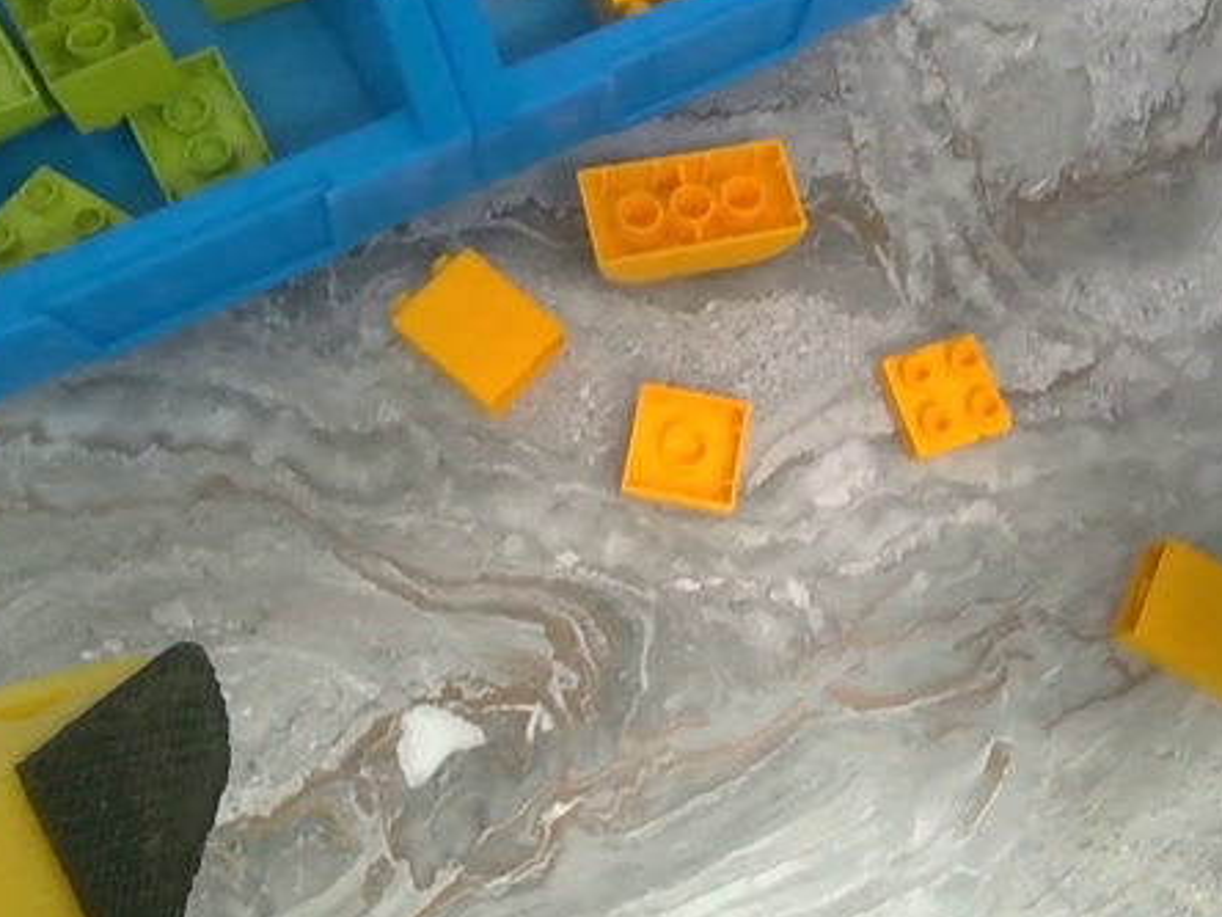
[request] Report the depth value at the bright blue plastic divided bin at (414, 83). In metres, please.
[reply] 0.270 metres
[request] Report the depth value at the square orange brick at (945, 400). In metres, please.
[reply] 0.323 metres
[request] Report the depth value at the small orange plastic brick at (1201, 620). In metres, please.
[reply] 0.303 metres
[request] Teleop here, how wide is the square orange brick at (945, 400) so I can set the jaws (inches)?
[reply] 1.3 inches
